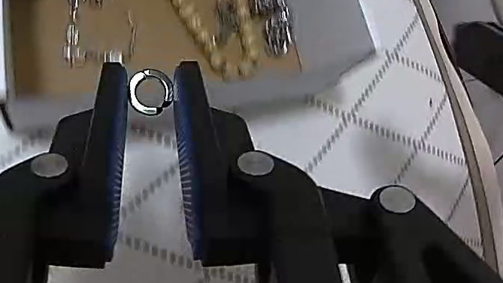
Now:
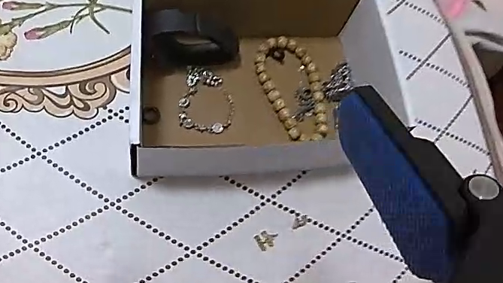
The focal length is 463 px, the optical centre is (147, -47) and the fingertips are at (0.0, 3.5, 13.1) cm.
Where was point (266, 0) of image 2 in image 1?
out of view
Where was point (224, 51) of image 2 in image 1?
out of view
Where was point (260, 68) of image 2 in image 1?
out of view
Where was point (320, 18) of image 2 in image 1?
out of view
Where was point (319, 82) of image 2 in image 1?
out of view
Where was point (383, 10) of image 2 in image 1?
out of view
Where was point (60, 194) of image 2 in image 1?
out of view
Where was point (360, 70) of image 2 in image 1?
out of view
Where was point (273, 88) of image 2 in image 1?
[185, 3]
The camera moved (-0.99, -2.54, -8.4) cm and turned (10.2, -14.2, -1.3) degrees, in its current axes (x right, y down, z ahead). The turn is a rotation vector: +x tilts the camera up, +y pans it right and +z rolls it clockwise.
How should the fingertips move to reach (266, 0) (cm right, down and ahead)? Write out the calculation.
Same point in image 1: out of view, so can't triangulate
Depth by eye ≈ 33.3 cm
Right of the camera ≈ 8.8 cm
Down from the camera ≈ 3.4 cm
Offset = (right, down, depth) − fingertips = (8.8, 3.4, 33.3) − (0.0, 3.5, 13.1) = (8.8, -0.1, 20.2) cm
Would closing now pinch that exact spot? no
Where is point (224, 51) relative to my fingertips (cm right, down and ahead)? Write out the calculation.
Same point in image 1: out of view, so can't triangulate
Depth by eye ≈ 33.6 cm
Right of the camera ≈ 5.7 cm
Down from the camera ≈ 7.3 cm
Offset = (right, down, depth) − fingertips = (5.7, 7.3, 33.6) − (0.0, 3.5, 13.1) = (5.7, 3.8, 20.5) cm
Would closing now pinch that exact spot? no
